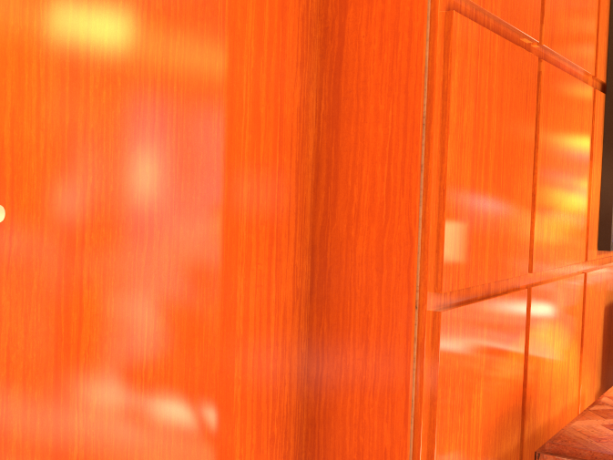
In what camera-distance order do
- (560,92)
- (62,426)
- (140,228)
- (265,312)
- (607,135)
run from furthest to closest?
(607,135) → (560,92) → (265,312) → (140,228) → (62,426)

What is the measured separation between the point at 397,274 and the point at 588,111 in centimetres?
168

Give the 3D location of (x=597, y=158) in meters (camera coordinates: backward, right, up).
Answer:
(-3.55, 1.30, 0.32)

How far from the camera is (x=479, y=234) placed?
2.36 metres

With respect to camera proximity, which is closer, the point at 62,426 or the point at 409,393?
the point at 62,426

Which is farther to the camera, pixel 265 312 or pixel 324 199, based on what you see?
pixel 324 199

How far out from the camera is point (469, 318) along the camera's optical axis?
2329 millimetres

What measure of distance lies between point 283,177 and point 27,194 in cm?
81

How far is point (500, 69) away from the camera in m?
2.44

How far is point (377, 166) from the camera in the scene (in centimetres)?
216

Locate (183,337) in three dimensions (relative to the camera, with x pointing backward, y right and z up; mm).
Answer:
(-1849, -279, -245)

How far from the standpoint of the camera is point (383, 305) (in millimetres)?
2158

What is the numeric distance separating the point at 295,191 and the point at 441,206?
0.40 metres

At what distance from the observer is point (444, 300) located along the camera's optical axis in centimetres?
222

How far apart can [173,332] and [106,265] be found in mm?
260

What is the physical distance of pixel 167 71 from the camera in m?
1.76

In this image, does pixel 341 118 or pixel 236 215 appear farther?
pixel 341 118

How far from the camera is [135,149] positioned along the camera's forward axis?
169 centimetres

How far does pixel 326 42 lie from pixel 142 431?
3.76 ft

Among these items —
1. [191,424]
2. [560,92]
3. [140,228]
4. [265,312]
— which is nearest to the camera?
[140,228]

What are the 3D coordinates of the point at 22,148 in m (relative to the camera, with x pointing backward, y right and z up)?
(-1.46, -0.50, 0.14)

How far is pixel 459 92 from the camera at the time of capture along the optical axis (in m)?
2.18

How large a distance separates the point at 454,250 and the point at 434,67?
499 mm
